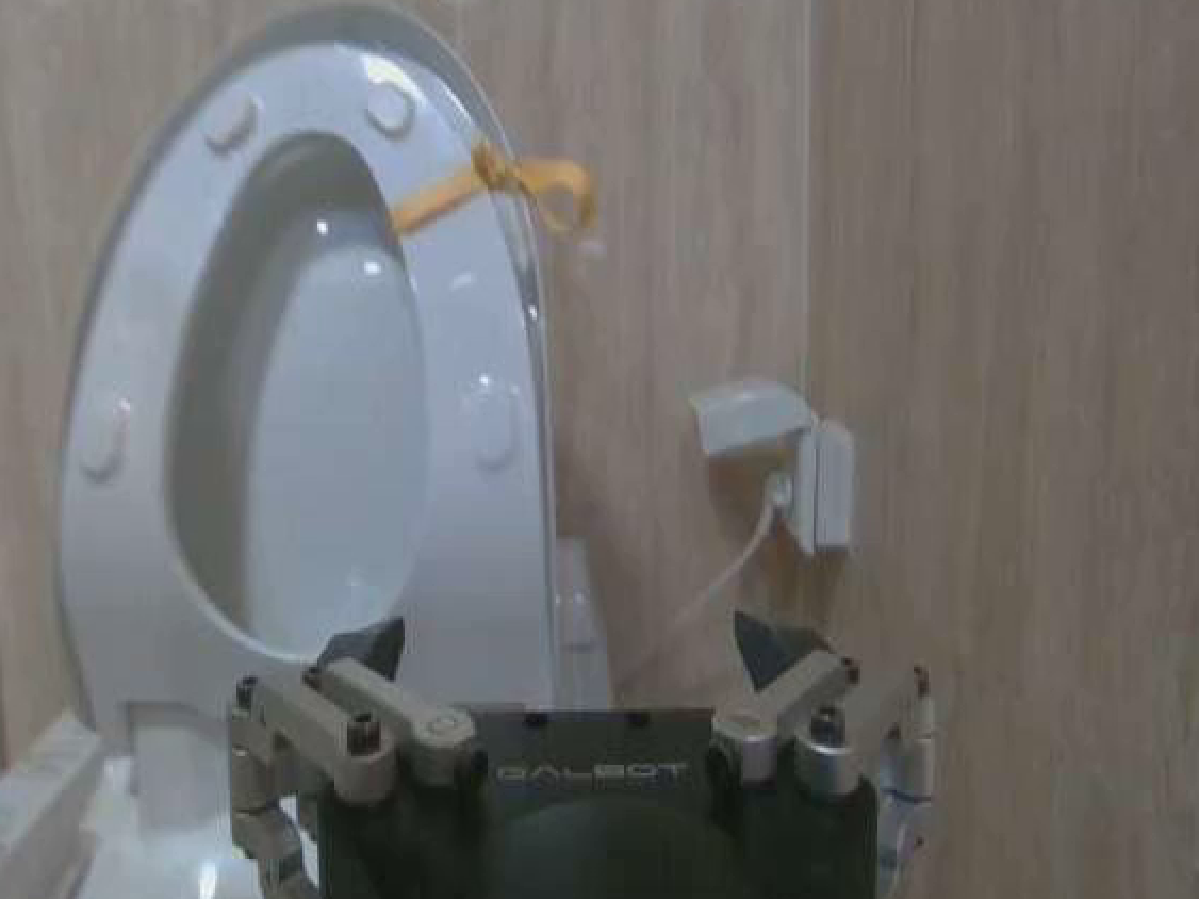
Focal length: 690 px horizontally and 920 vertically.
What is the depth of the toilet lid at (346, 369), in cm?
49.4
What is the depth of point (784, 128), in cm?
75.7
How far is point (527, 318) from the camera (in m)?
0.461
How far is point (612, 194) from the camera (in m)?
0.778
